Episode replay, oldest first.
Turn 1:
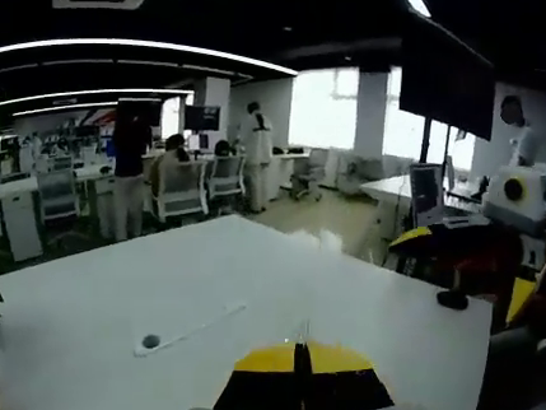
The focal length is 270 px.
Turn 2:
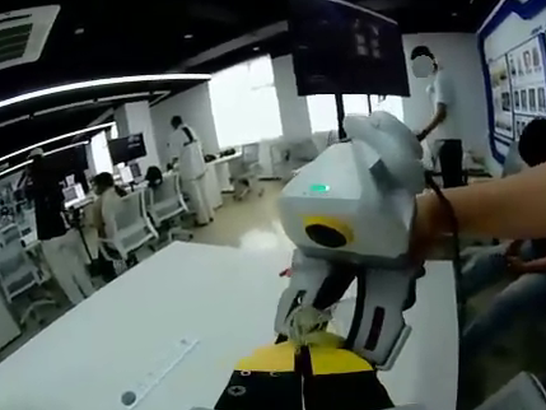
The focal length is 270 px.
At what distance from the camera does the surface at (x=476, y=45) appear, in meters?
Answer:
2.90m or so.
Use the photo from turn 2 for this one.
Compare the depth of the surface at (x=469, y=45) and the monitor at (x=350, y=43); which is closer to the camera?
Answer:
The monitor at (x=350, y=43), by the look of it.
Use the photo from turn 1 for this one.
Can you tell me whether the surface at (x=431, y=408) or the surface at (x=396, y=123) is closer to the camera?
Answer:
the surface at (x=431, y=408)
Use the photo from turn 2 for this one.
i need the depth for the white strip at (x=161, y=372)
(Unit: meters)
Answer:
The white strip at (x=161, y=372) sits about 0.49m away.
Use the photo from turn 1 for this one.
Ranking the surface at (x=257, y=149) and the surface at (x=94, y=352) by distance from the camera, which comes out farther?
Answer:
Looks like the surface at (x=257, y=149).
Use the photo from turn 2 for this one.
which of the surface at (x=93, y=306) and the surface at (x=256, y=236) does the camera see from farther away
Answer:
That would be the surface at (x=256, y=236).
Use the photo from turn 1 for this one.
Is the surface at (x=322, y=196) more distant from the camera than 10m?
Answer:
no
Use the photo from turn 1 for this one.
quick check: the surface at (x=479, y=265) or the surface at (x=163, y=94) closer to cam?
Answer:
The surface at (x=479, y=265) is closest.
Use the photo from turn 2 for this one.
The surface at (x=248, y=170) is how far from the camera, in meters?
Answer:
4.95m.
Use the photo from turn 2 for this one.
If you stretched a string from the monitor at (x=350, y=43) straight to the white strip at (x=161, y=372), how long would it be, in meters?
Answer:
About 1.08m apart.
